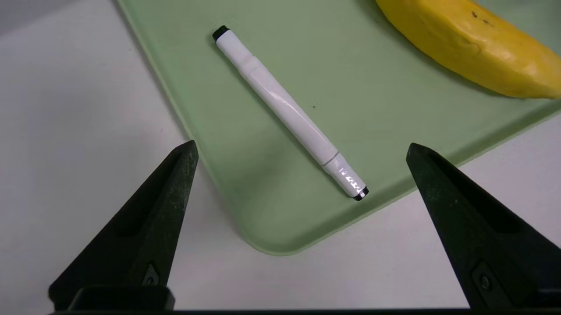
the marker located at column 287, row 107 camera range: 19.5 cm.
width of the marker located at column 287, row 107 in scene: 1.6 cm.
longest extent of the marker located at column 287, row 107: 15.6 cm.
